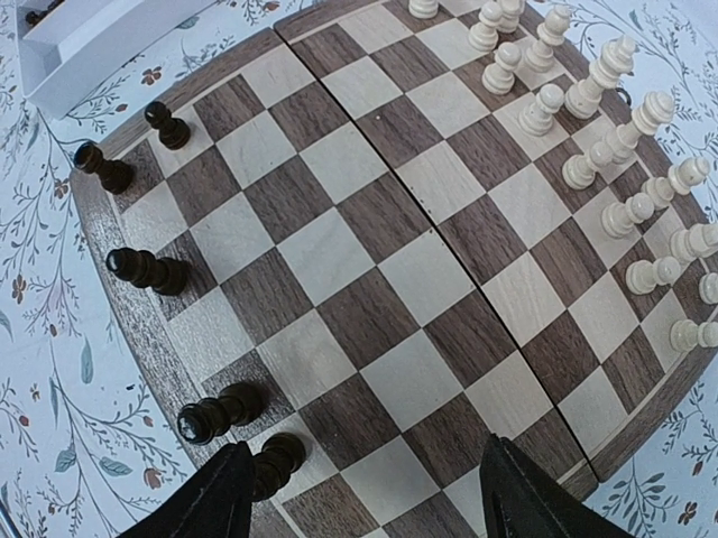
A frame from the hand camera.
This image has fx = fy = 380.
offset from gripper axis to the board @ [402, 271] - 1.5 centimeters right; 2.1 centimeters up
offset from gripper axis to the dark pawn @ [175, 133] - 8.8 centimeters left; 7.6 centimeters up
remaining stroke from the gripper tips to the board @ [402, 271] - 7.4 centimeters
lens-to-dark pawn @ [175, 133] distance - 15.9 centimeters
